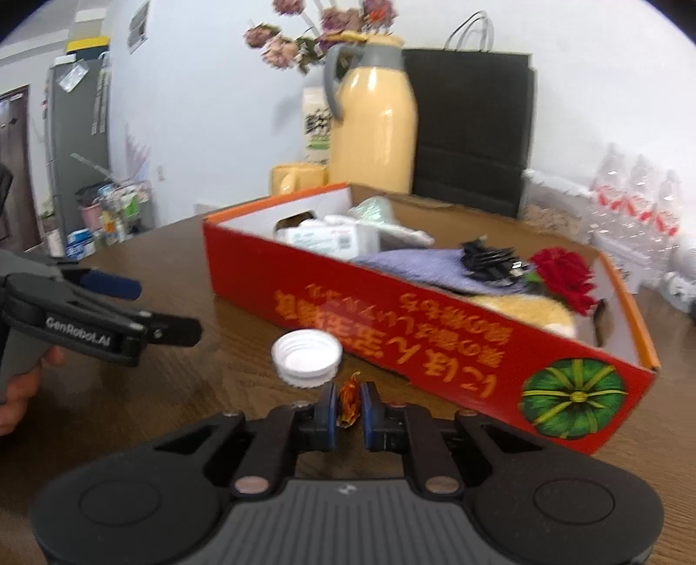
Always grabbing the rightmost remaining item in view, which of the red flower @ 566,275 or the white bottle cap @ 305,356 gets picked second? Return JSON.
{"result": "the white bottle cap"}
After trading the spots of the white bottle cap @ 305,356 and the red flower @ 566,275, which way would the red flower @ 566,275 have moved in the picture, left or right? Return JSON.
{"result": "left"}
